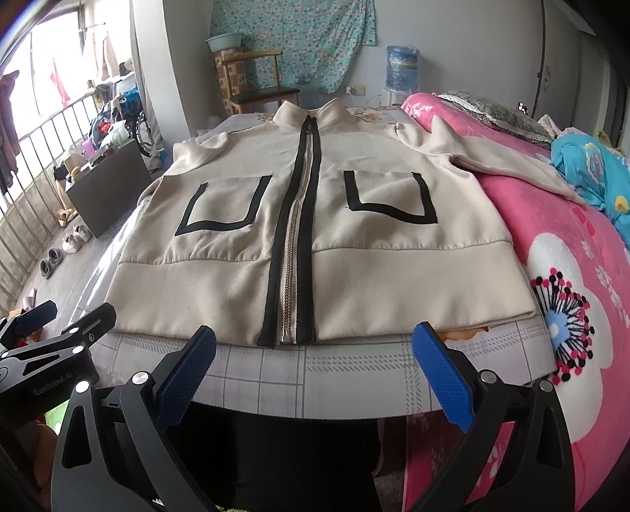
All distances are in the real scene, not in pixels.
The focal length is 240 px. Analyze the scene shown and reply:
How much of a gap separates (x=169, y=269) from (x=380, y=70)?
82.51 inches

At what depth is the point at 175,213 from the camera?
0.312 m

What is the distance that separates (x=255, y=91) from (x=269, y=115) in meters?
1.031

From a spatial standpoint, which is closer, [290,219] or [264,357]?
[264,357]

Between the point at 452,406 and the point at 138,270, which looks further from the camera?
the point at 138,270

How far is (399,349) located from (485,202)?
0.706 ft

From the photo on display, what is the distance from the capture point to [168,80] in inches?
43.57

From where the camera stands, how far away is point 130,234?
276mm

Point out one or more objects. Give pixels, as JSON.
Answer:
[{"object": "pink flowered blanket", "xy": [559, 256]}]

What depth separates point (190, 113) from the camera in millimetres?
1378

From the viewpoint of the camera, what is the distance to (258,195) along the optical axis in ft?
1.038

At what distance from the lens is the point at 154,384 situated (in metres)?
0.062

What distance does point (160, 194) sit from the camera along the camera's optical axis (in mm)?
331

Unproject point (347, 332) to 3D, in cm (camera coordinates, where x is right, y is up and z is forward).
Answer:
(2.8, -5.6, 18.5)

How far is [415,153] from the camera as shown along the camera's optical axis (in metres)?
0.380

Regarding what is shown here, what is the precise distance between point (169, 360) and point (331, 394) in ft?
0.418

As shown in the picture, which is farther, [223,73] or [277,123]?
[223,73]

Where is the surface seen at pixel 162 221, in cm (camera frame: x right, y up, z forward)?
(-21.8, 5.7, 30.2)
